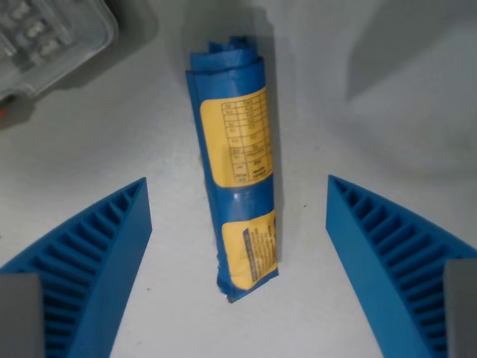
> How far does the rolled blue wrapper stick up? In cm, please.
~2.9 centimetres
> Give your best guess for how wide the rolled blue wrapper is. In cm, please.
~3.8 centimetres
